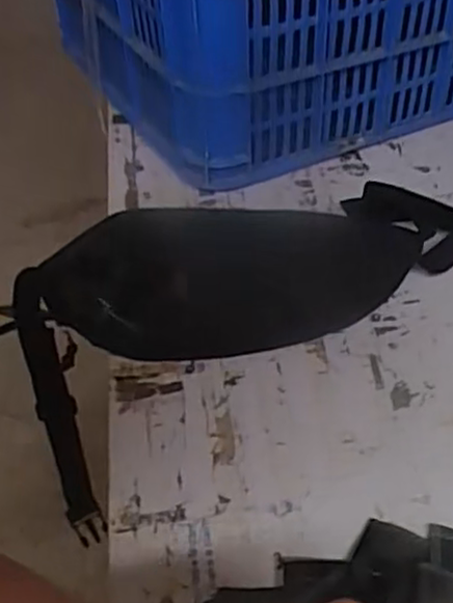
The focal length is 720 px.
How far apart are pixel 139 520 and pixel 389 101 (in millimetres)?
522

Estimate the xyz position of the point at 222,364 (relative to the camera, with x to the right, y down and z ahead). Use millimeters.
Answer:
(-2, 51, 570)

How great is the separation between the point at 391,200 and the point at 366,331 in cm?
12.8

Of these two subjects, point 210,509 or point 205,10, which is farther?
point 205,10

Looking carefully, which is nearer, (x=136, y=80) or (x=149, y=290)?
(x=149, y=290)

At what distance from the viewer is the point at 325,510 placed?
1.506ft

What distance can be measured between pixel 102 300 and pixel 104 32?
15.92 inches

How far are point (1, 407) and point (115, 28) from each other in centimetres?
97.8

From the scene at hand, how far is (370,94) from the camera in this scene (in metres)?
0.76

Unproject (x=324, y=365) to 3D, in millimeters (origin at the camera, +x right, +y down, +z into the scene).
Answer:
(77, 51, 558)

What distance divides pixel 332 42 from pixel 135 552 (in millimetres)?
498

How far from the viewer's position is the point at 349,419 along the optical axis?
51.2 centimetres

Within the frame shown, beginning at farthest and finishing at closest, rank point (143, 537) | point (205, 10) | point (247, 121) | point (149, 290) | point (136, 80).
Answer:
point (136, 80) > point (247, 121) > point (205, 10) > point (149, 290) > point (143, 537)

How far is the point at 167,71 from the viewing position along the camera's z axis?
0.73 m

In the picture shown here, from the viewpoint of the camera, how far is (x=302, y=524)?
0.45 m

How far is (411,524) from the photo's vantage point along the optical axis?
44.6 cm

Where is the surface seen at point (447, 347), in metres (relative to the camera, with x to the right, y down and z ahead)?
(0.181, 0.038, 0.575)

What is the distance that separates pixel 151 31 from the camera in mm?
722

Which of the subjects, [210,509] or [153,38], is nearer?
[210,509]

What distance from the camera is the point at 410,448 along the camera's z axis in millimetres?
491

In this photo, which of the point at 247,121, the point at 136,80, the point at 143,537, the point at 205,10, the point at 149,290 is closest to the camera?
the point at 143,537

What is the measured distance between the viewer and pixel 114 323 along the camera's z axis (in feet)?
1.78

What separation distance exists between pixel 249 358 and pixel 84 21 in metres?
0.51
